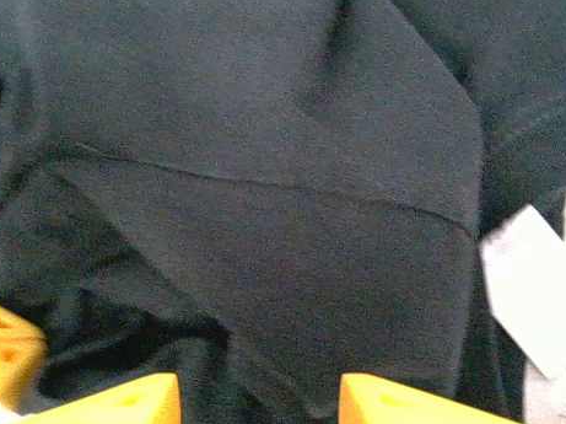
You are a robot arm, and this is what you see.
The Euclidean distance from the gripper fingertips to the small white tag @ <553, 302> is 11.1 cm.
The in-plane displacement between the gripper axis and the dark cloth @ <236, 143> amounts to 0.6 cm to the left and 3.6 cm up.
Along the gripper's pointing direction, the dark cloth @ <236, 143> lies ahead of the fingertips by 4.9 cm.
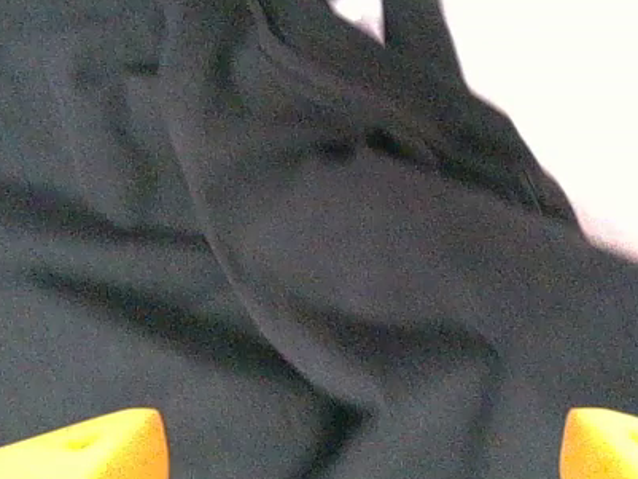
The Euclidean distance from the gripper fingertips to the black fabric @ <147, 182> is 17.8 cm.
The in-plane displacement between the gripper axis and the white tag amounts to 0.2 cm to the left and 3.9 cm up.
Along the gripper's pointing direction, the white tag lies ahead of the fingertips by 17.1 cm.
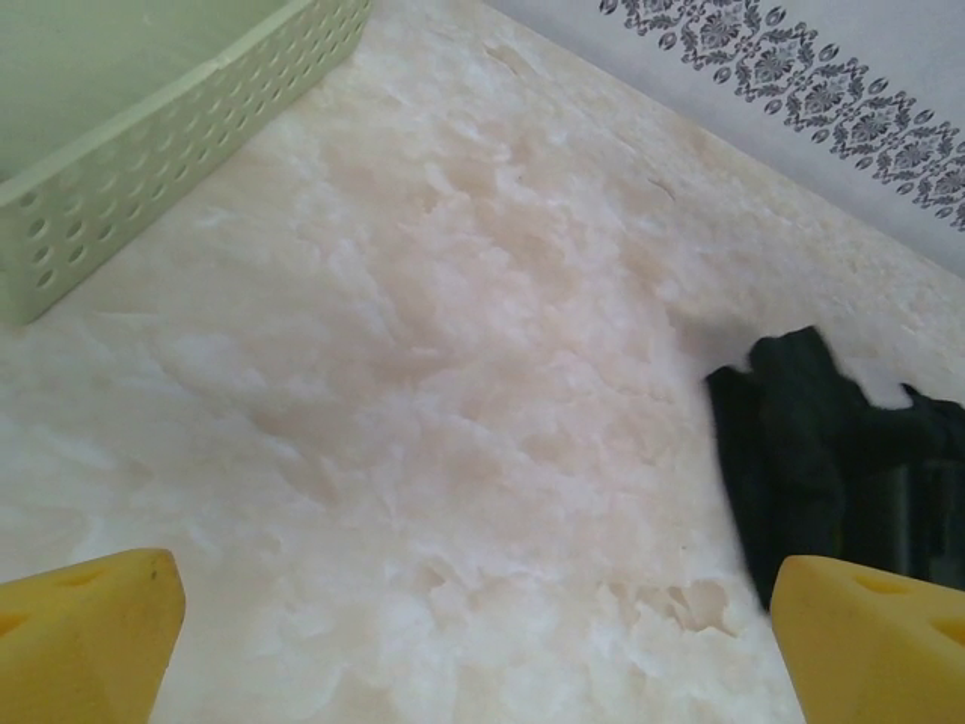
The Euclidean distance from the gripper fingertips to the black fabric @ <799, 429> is 27.6 cm.
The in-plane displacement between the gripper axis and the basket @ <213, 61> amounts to 9.5 cm to the left and 7.8 cm up.
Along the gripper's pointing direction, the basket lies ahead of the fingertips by 16.7 cm.
